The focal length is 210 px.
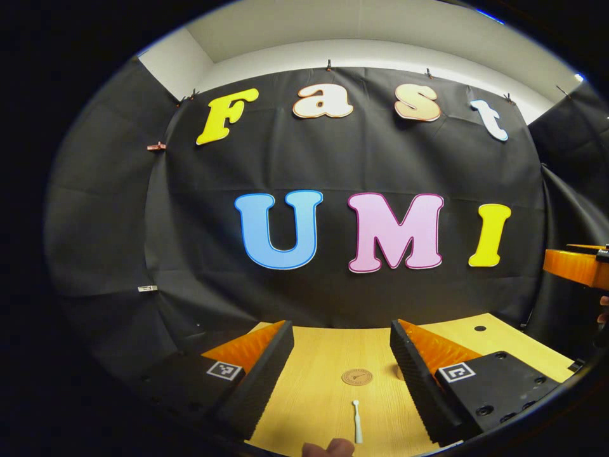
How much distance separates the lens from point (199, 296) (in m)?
0.757

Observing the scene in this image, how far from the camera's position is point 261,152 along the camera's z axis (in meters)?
0.739

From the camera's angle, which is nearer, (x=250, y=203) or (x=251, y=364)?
(x=251, y=364)

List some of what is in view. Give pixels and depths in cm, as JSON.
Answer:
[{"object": "cloth-walled", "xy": [351, 298], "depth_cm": 70.8}]

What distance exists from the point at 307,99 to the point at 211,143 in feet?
1.559

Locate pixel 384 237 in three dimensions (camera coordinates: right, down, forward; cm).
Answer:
(27.1, 3.6, 65.4)

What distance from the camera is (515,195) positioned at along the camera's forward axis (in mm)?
509

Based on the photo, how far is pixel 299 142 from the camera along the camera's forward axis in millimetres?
715

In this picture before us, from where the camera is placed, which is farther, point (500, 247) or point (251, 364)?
point (500, 247)

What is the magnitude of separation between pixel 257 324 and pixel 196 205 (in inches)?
25.15

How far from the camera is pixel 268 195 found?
72.6 centimetres

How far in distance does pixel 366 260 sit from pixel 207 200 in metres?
0.682

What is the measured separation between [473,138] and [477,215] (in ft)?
1.305

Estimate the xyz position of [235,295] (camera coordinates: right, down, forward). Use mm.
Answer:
(-300, 311, 780)

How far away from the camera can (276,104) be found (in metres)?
0.746

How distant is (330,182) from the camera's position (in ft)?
2.261

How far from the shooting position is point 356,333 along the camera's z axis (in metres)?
0.710
